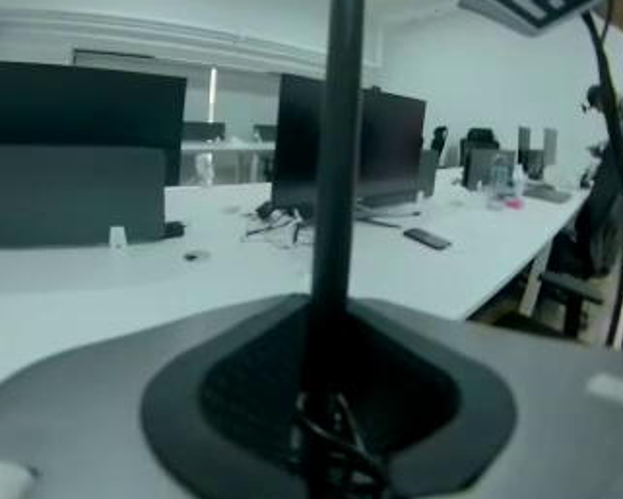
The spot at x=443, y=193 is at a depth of 1.57 m.
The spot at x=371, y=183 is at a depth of 0.98 m.
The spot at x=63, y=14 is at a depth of 1.75 m.
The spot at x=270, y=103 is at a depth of 4.00 m.
